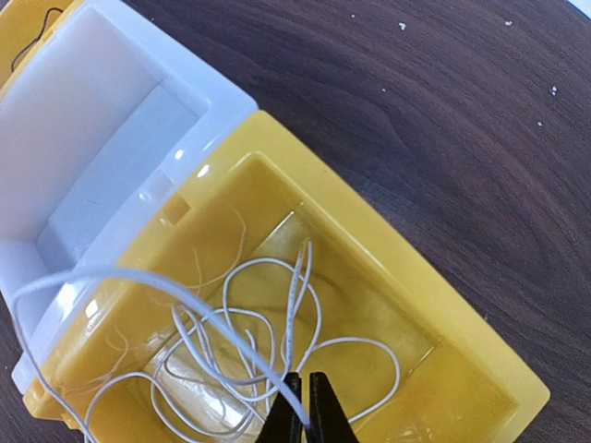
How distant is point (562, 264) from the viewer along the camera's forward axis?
0.136 meters

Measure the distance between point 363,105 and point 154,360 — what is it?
0.178 m

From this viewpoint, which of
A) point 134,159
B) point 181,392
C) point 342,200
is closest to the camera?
point 342,200

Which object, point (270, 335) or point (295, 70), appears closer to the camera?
point (270, 335)

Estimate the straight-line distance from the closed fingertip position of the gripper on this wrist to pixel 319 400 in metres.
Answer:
0.019

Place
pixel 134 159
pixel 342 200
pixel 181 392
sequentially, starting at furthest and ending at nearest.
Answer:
pixel 134 159
pixel 181 392
pixel 342 200

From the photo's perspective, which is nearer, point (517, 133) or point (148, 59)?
point (148, 59)

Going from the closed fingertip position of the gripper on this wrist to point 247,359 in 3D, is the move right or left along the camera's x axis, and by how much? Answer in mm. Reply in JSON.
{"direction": "left", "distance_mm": 27}

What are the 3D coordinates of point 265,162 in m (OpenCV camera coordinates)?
(-0.009, -0.014, 0.078)

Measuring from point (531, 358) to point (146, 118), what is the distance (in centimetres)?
26.9

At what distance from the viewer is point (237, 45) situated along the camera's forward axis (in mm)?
175

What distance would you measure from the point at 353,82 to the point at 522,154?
0.108m

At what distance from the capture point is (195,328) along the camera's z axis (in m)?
0.142

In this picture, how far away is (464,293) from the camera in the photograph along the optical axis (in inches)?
5.56

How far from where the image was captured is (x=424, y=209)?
15.0 centimetres

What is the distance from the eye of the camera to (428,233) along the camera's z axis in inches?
5.82

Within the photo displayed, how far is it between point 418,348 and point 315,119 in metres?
0.129

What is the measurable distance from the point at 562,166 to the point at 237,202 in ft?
0.624

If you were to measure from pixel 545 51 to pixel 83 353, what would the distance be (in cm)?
30.8

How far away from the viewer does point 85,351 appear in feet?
0.256

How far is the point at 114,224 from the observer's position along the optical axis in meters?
0.081

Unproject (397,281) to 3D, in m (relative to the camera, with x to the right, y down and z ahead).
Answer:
(0.023, 0.014, 0.070)

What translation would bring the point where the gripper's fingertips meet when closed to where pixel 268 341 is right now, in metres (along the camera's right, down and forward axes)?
(-0.017, 0.004, 0.051)

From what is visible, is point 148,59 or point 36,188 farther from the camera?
point 36,188

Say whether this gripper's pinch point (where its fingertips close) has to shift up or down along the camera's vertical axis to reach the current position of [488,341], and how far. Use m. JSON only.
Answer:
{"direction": "up", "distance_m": 0.024}

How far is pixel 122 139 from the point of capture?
17.1 centimetres

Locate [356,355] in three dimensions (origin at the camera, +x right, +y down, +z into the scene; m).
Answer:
(0.027, 0.065, 0.139)
